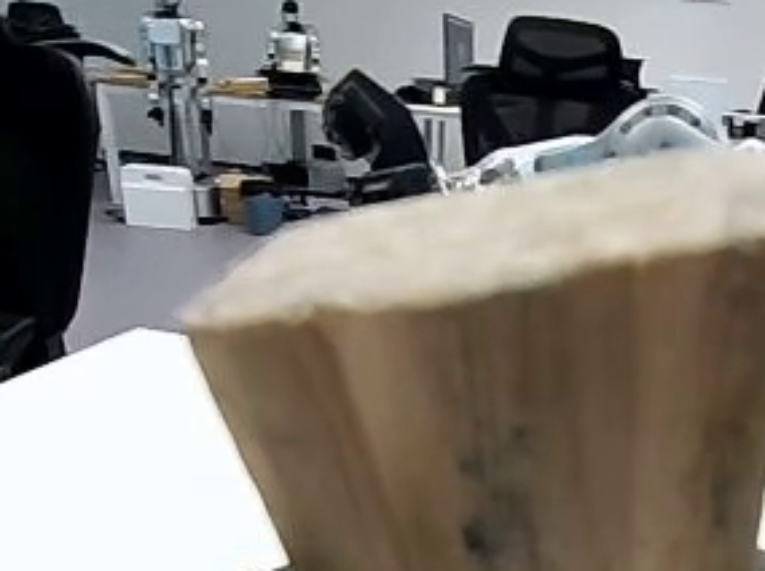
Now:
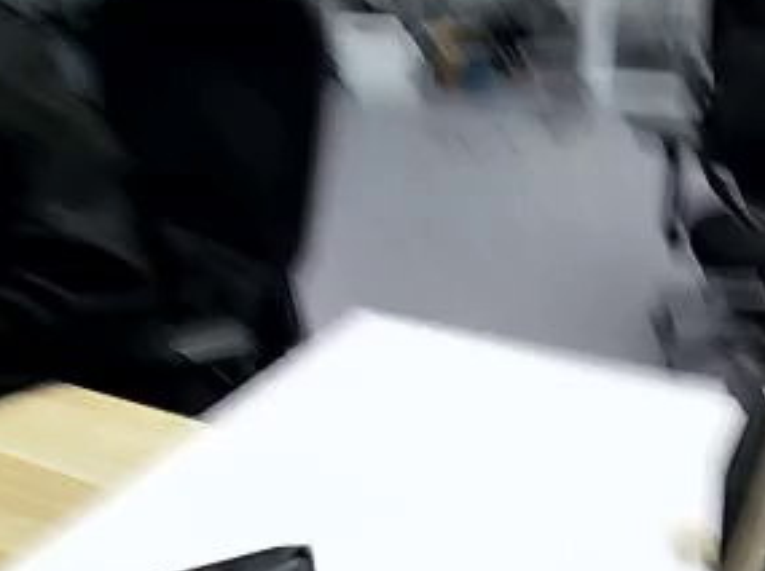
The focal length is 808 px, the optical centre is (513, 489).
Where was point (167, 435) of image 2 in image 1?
out of view
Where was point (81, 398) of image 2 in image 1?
out of view
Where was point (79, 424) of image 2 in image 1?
out of view
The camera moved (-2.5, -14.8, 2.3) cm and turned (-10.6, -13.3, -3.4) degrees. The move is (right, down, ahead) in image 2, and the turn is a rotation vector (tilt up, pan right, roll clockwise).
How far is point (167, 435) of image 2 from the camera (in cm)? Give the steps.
Match in image 1: out of view, so can't triangulate
Depth: about 63.1 cm
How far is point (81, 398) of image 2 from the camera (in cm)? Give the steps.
Match in image 1: out of view, so can't triangulate
Depth: about 67.7 cm
